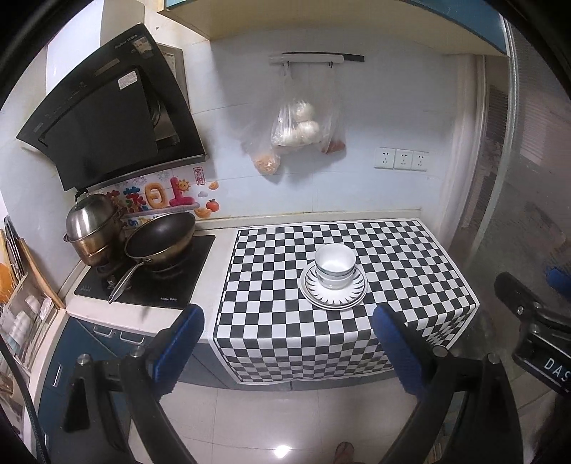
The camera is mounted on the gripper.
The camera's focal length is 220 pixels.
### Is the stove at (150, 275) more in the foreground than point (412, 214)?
yes

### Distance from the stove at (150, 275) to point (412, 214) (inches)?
about 53.2 in

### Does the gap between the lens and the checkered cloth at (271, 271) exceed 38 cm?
yes

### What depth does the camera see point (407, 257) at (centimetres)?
about 83.3 cm

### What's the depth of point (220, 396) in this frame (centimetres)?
about 112.0 cm

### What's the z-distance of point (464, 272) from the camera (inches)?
about 32.4 in

